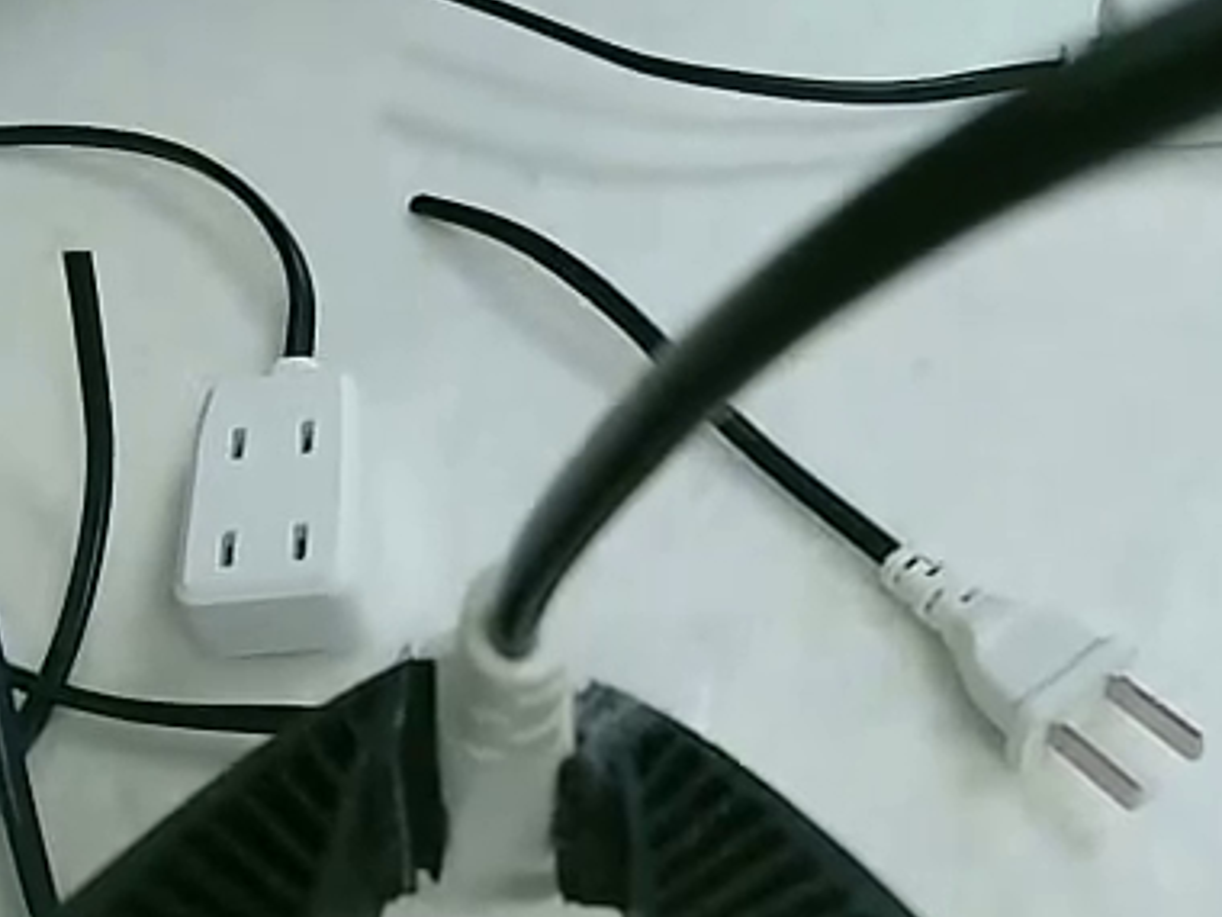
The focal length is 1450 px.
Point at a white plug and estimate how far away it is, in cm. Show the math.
Pixel: (271, 500)
Endpoints: (270, 371), (270, 651)
Apparent size = 651 - 371 = 280 px
True size ≈ 5.0 cm
Depth = focal length × true size / apparent size = 1450 × 5.0 / 280 = 25.9 cm
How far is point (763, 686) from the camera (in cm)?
23.1
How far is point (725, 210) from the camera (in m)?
0.289
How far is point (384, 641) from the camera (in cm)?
24.3
